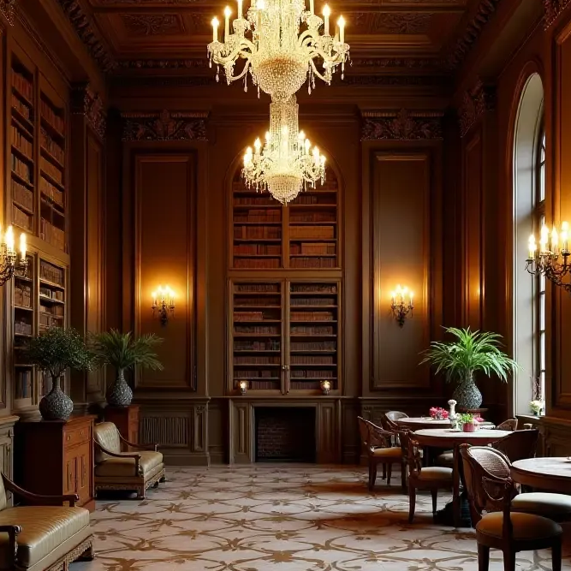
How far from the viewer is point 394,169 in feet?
42.9

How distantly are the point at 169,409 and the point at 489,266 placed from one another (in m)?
4.98

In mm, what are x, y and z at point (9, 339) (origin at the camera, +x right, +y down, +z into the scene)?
(-2523, 493, 8138)

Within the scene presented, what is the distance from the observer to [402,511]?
29.4ft

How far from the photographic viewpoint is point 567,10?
8049mm

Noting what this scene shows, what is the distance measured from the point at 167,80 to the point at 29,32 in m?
3.65

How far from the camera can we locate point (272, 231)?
13.2 m

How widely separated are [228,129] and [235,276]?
2196 mm

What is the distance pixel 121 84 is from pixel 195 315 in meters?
3.56

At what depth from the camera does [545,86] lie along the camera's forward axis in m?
8.80

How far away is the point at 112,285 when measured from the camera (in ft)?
42.3

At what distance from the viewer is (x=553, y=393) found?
8.32 metres

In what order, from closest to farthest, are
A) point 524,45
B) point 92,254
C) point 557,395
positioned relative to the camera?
point 557,395, point 524,45, point 92,254

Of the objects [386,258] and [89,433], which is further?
[386,258]

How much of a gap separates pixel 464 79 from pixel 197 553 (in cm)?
782

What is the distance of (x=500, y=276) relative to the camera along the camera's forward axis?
10942mm

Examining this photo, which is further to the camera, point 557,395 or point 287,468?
point 287,468

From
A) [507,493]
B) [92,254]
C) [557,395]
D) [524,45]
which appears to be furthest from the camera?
[92,254]

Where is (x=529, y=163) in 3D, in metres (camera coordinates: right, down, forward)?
(2.84, -1.42, 10.31)

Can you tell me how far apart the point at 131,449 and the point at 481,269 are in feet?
16.2

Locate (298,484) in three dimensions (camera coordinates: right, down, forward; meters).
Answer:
(0.15, 2.41, 10.81)

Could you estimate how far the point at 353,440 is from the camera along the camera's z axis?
1293 cm

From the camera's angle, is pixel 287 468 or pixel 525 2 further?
pixel 287 468
